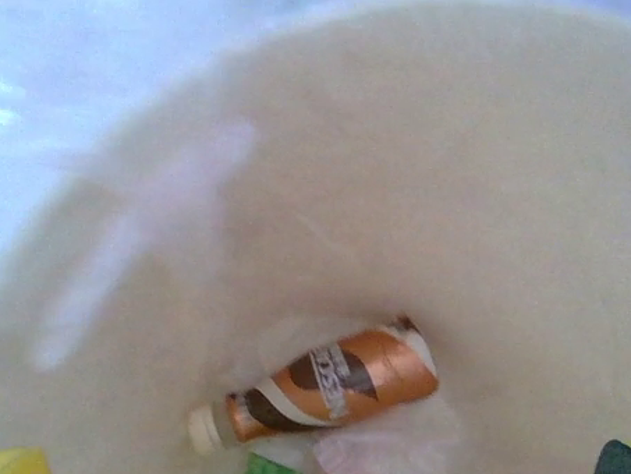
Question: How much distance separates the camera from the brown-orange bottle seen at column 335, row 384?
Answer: It's roughly 344 millimeters from the lens.

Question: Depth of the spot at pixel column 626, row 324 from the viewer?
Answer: Maybe 233 millimeters.

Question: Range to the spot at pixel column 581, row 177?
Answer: I'd say 201 millimeters.

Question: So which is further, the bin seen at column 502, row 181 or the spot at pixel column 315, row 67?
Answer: The bin seen at column 502, row 181 is more distant.

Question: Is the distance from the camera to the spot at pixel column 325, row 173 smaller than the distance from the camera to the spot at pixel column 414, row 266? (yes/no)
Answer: yes

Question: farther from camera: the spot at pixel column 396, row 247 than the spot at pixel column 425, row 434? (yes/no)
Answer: no

